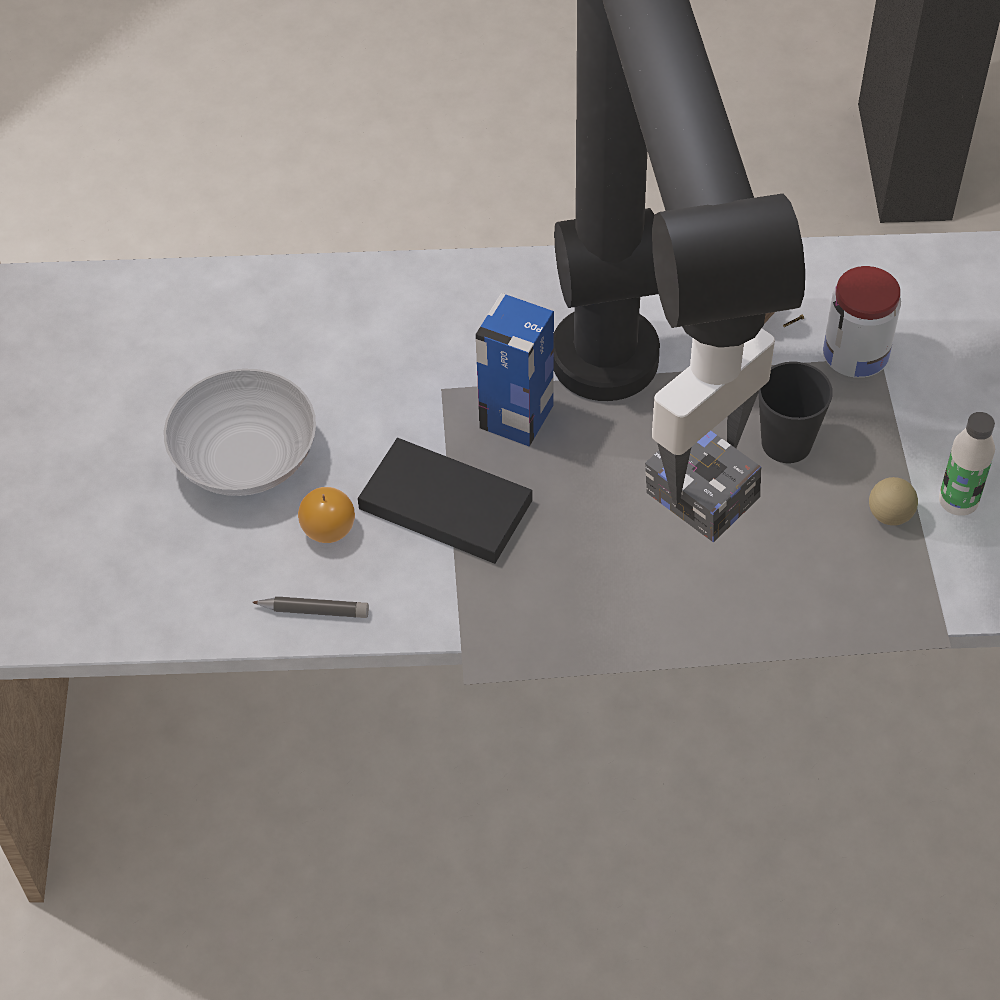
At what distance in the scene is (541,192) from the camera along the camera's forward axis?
354.1 cm

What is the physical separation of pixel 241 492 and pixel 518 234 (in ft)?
4.157

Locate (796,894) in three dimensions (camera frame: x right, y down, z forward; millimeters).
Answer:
(410, 545, 2762)

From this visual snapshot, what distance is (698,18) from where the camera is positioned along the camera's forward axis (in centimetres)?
379.5

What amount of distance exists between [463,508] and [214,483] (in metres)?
0.305

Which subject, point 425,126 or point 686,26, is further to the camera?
point 425,126

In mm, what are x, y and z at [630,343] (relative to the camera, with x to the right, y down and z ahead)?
(160, -192, 2450)

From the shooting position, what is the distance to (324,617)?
2307mm

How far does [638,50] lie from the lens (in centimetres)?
184.8

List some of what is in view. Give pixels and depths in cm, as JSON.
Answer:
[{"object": "bottle", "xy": [968, 466], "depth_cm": 229.5}]

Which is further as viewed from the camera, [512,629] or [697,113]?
[512,629]

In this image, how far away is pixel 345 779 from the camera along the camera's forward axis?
2.877 meters

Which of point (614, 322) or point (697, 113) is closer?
point (697, 113)

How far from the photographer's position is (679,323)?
174.0 cm

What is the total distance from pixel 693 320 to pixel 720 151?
15.9cm

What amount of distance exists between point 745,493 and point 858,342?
520mm

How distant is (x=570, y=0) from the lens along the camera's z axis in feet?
12.569

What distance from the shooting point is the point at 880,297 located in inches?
94.71
